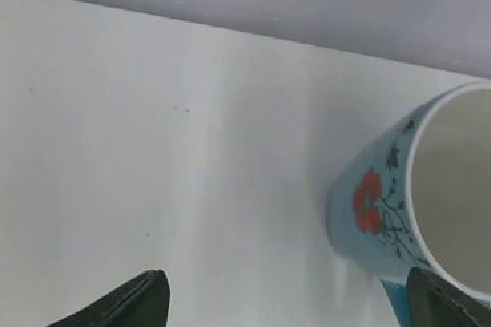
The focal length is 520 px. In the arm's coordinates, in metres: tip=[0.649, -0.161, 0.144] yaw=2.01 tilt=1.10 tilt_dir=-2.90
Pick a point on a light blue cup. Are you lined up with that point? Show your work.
Light blue cup: pixel (490, 202)
Going straight down, the gripper lands at: (210, 296)
Error right in the image ≈ 0.107 m
Error up in the image ≈ 0.038 m
Image right, in the arm's axes = (cos(yaw), sin(yaw)) = (cos(2.01), sin(2.01)) = (-0.425, 0.905)
Image up, in the arm's axes = (-sin(yaw), cos(yaw)) = (-0.905, -0.425)
Move = error right × image right + error up × image up = 0.107 × (-0.425, 0.905) + 0.038 × (-0.905, -0.425) = (-0.080, 0.081) m
Goal = tip + move = (0.649, -0.161) + (-0.080, 0.081) = (0.569, -0.080) m
Length of the move = √((-0.080)² + 0.081²) = 0.114 m
Lined up (within 0.02 m)? 0.114 ≥ 0.02, so no
